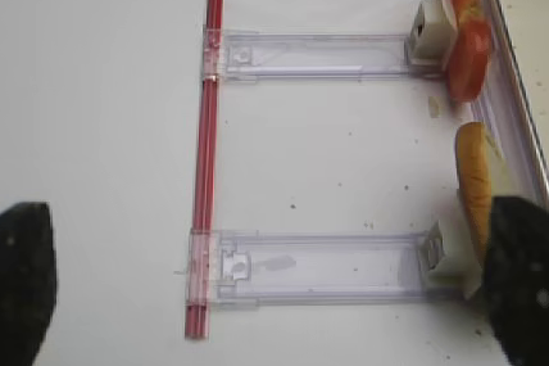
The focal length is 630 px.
What's your best estimate of how long the tomato slice near (466, 68) is, in inches?
Answer: Approximately 1.9 inches.
For the log: distance between the red strip near (207, 136) and the tomato slice near (466, 68), in inches?
Answer: Approximately 6.1 inches.
the depth at the red strip, in inches?
Answer: Approximately 14.8 inches.
